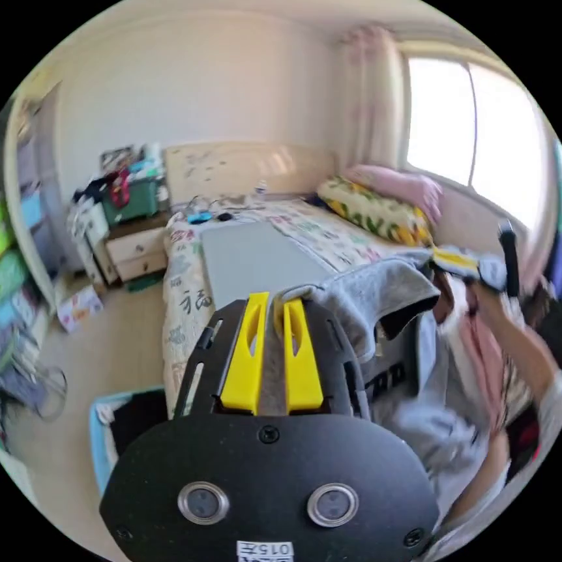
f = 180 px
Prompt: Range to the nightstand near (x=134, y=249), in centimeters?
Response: 115

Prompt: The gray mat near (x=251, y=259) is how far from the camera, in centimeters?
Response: 82

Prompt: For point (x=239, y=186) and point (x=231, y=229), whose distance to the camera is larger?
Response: point (x=239, y=186)

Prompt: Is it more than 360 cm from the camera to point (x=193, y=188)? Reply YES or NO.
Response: NO

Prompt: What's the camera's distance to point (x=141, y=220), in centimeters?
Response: 124

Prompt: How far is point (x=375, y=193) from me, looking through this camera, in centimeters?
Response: 135

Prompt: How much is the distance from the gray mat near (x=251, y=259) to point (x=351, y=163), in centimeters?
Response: 195

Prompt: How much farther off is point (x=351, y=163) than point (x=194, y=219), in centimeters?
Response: 61

